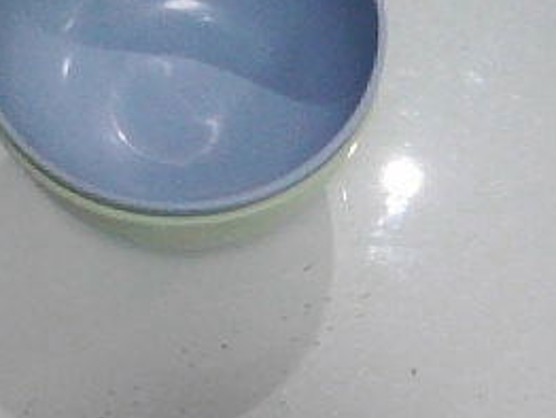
[INFO] distance the point at column 332, row 35 to the green bowl located at column 158, row 228: 0.100m
[INFO] point-to-point distance the point at column 206, row 185–the point at column 60, row 81: 0.066m
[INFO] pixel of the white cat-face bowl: Not in the image
[INFO] blue bowl position in the image: column 175, row 24
[INFO] the point at column 406, row 410 range from camera: 0.354m
